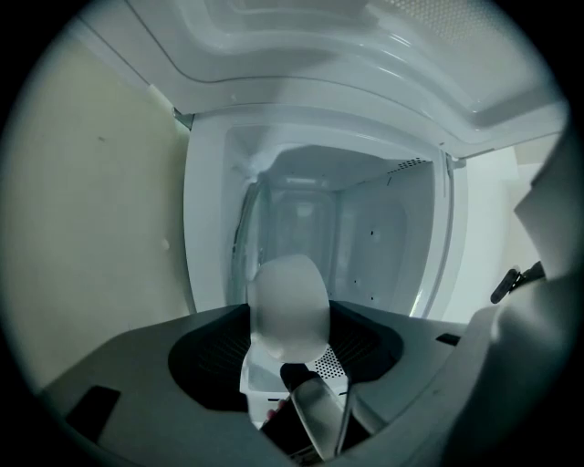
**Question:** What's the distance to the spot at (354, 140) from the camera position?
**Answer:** 9.1 cm

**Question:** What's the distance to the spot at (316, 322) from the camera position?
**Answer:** 7.6 cm

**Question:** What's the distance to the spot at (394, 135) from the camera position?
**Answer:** 7.4 cm

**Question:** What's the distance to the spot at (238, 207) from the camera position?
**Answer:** 11.7 cm

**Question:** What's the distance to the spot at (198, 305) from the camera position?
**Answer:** 9.2 cm

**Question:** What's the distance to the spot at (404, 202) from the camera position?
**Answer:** 12.8 cm

